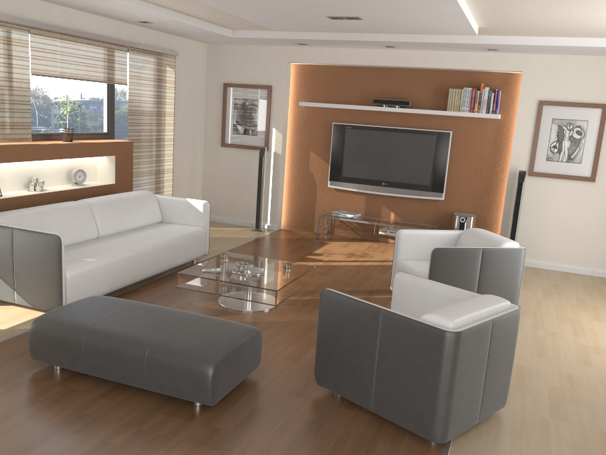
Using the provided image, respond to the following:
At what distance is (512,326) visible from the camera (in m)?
3.35

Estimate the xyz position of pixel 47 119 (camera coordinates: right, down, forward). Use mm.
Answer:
(-2633, -1113, 6158)

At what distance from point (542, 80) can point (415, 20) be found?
253 centimetres

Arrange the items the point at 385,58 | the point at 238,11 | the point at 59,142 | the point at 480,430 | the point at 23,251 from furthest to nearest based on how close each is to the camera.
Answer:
the point at 385,58 > the point at 59,142 > the point at 238,11 > the point at 23,251 > the point at 480,430

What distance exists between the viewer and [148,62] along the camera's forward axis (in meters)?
7.20

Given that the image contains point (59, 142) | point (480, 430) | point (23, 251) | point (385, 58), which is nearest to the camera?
point (480, 430)

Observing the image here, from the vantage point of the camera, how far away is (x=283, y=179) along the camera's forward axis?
8468 mm

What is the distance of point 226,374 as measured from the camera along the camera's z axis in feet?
10.9

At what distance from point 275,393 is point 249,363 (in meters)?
0.24

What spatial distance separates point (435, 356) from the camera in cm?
298

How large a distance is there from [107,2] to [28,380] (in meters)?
3.49

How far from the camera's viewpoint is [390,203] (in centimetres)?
809

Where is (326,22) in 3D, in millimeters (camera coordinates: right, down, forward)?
(226, -1943, 5693)

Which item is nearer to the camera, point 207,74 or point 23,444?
point 23,444

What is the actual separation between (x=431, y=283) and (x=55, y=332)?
2.33m

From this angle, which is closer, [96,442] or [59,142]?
[96,442]

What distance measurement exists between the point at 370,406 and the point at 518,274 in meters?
2.39

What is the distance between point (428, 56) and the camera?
291 inches

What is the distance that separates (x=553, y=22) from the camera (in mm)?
5318

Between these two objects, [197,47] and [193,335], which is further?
[197,47]

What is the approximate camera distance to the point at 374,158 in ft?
26.2

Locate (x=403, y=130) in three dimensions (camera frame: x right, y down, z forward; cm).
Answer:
(131, -126, 780)

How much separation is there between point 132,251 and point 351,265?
8.42 ft
